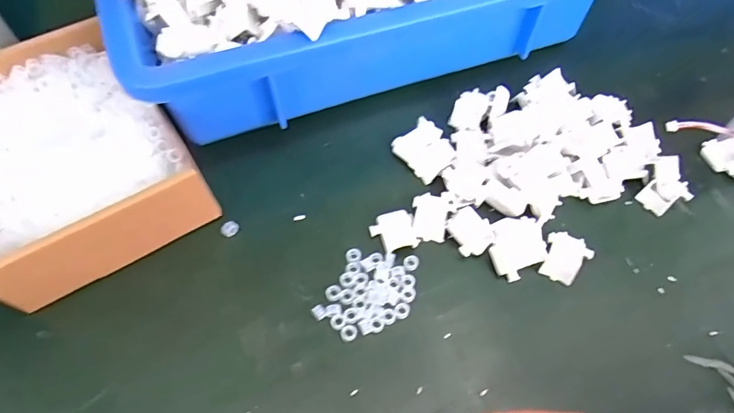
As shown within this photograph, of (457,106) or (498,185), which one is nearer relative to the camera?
(498,185)

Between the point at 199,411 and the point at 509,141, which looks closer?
the point at 199,411

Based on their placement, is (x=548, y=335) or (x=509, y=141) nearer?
(x=548, y=335)

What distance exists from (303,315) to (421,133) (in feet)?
0.528

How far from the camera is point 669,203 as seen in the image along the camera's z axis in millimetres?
322

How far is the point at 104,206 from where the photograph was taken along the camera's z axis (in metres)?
0.301

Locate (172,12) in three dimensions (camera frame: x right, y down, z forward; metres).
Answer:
(-0.127, -0.127, 0.333)

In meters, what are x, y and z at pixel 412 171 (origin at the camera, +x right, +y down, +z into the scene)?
(0.035, -0.025, 0.355)

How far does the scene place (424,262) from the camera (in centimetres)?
31.2

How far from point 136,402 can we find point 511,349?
8.78 inches

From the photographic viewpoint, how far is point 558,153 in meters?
0.341

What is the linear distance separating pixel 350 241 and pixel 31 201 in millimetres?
199

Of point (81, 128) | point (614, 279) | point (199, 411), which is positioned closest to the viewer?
point (199, 411)

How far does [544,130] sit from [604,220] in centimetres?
8.0

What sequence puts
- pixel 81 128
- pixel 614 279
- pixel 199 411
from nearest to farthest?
pixel 199 411 → pixel 614 279 → pixel 81 128

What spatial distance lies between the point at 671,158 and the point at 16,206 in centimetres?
43.6

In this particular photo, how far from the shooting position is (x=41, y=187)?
318 mm

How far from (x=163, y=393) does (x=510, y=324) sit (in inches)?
8.33

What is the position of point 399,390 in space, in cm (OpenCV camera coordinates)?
(2.0, 10.8, 27.1)

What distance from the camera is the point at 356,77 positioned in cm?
37.2

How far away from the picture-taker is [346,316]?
0.960 ft

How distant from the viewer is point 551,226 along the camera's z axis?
0.318 meters

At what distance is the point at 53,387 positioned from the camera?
28.3 centimetres
